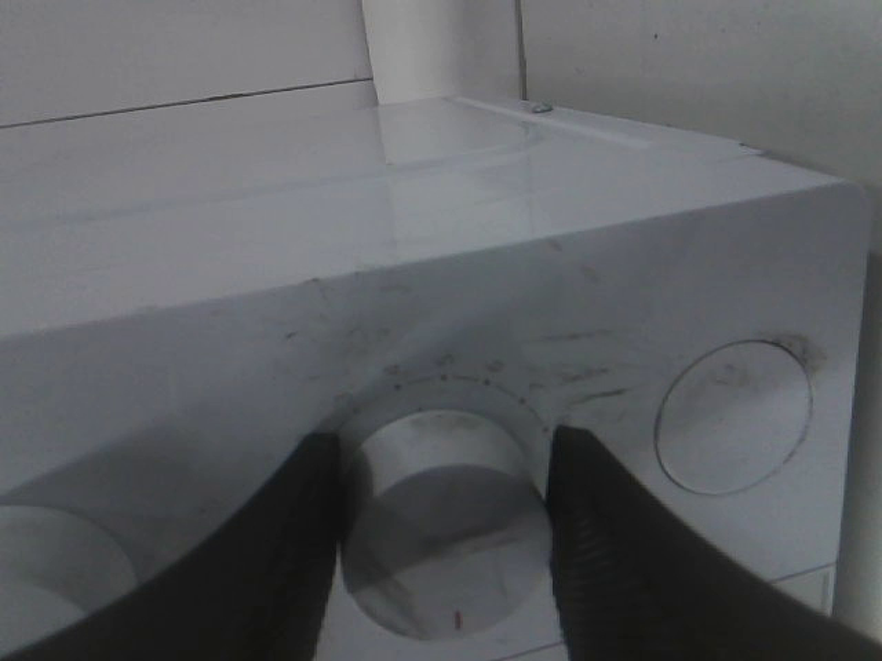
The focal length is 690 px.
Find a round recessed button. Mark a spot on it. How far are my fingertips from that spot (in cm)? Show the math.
Where the fingertips would meet: at (441, 482), depth ≈ 12.0 cm
Round recessed button: at (736, 412), depth ≈ 14.1 cm
Ahead = object depth - fingertip depth = 14.1 - 12.0 = 2.1 cm
Right of the fingertips ≈ 6.0 cm
Down from the fingertips ≈ -0.9 cm
Total distance = √(ahead² + right² + down²) = √(2.1² + 6.0² + (-0.9)²) = 6.4 cm
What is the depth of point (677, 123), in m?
0.228
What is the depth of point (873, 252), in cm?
15.5
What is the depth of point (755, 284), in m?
0.132
